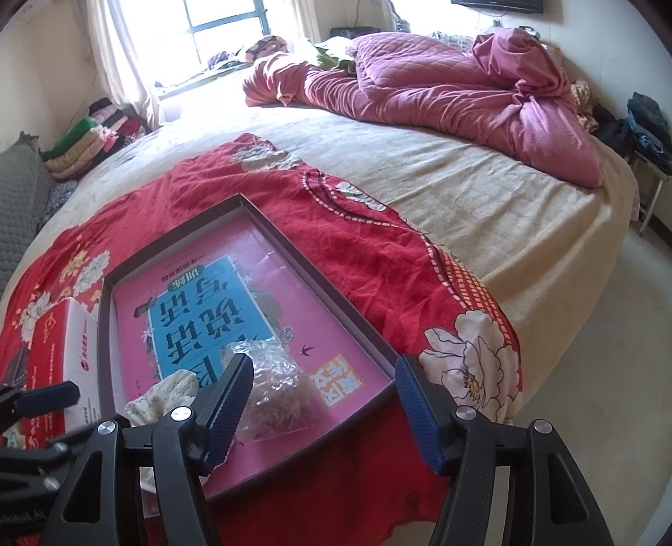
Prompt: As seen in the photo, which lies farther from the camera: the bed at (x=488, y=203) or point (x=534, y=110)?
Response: Point (x=534, y=110).

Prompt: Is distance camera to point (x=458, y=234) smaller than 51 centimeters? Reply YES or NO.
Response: YES.

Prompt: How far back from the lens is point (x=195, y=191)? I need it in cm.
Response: Approx. 41.1 centimeters.

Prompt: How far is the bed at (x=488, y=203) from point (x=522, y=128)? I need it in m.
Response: Approx. 0.254 meters.

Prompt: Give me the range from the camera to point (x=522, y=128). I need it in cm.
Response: Approx. 38.2 centimeters.

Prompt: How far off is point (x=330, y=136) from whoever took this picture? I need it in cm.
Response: Approx. 54.7 centimeters.

